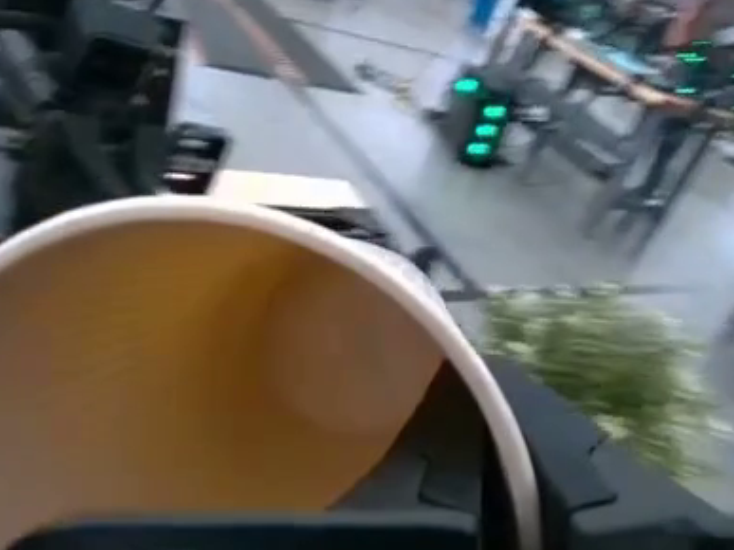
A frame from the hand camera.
Estimate how far from the lens the spot at pixel (31, 150) is. (in metres) Round it. Digits only. 0.38
In this image, which is closer: the spot at pixel (672, 169) or the spot at pixel (18, 188)? spot at pixel (18, 188)
does the spot at pixel (315, 84) sit further than 7 m away from the lens
Answer yes or no. No
What's the camera depth reading for the spot at pixel (217, 154) (metres)? Round it. Digits only. 0.48
Taking depth into account, what's the distance between the spot at pixel (217, 154) and the spot at pixel (672, 169) (metres)? Round it. Digits only. 3.72
quick q: the spot at pixel (184, 450) farther from cam than the spot at pixel (401, 86)? Answer yes or no. No
The spot at pixel (31, 150) and the spot at pixel (184, 450): distance (metres)? Round it. Digits only. 0.31
